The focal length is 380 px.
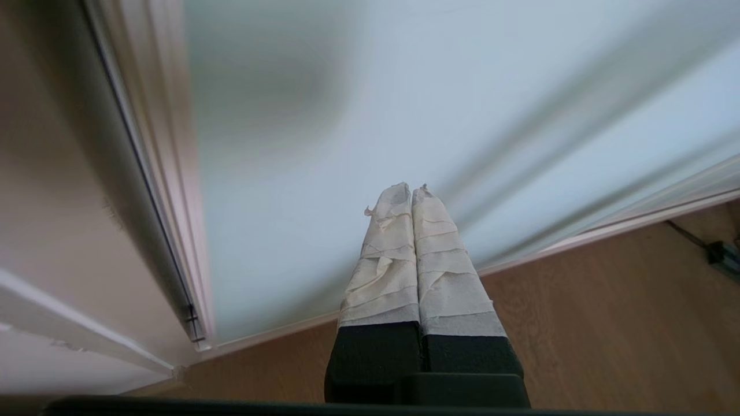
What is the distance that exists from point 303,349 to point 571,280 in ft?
2.93

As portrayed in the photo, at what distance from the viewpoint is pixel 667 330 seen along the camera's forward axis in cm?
130.3

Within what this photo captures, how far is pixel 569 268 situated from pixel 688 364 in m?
0.53

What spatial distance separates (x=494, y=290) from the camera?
1097 mm

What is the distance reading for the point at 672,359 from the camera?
1250 mm

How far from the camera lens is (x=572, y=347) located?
111.1 cm

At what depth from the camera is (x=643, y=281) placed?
1.36m

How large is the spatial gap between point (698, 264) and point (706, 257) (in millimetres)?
75

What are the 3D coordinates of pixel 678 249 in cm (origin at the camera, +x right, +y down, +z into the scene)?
(126.3, 14.5, 153.6)

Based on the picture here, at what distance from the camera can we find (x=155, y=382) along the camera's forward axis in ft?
2.25

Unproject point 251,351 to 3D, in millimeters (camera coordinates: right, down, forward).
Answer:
(-257, 297, 810)

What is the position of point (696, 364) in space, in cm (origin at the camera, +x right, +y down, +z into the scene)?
(112.0, 51.7, 128.8)

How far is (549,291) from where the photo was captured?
1.17 meters

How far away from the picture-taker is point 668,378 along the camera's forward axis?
1.21 metres

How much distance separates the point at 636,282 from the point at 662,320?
0.15 meters

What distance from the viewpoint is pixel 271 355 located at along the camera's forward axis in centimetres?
82.2
